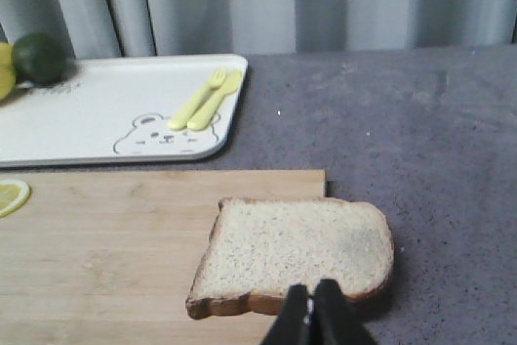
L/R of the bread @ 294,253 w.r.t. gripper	Left.
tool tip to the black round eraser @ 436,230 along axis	Black round eraser not visible.
